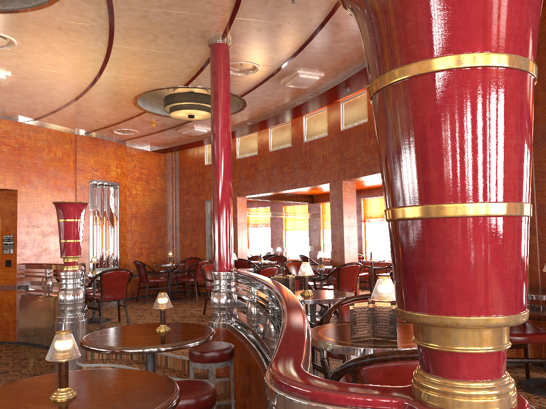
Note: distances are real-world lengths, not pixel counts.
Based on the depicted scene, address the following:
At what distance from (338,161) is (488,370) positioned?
22.4 feet

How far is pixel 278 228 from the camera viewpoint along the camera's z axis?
425 inches

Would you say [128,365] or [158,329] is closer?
[158,329]

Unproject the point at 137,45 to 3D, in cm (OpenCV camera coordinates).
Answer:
(-140, -173, 491)

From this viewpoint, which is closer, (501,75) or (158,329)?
(501,75)

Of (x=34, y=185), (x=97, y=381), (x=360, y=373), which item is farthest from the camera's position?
(x=34, y=185)

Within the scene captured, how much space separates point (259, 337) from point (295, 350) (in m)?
2.28

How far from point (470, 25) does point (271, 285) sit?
236cm

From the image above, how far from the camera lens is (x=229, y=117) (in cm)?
477

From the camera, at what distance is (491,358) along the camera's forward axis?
0.76 metres

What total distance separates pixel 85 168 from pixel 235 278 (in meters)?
5.50

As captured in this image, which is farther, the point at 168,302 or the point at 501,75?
the point at 168,302

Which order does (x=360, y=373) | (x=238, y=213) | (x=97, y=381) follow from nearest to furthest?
1. (x=360, y=373)
2. (x=97, y=381)
3. (x=238, y=213)

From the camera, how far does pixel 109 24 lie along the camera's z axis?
14.5 ft

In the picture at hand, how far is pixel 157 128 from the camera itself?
8516 mm

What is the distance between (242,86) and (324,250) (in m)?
6.21

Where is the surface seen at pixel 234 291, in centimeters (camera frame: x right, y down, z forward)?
(-35, 75, 439)

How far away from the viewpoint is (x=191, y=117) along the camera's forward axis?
705cm

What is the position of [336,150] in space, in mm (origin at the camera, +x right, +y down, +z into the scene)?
(1007, -967, 7536)

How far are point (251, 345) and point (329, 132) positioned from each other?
4852mm

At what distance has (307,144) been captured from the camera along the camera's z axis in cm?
819

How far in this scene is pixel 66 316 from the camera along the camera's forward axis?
5.11 m

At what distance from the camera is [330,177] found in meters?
7.66
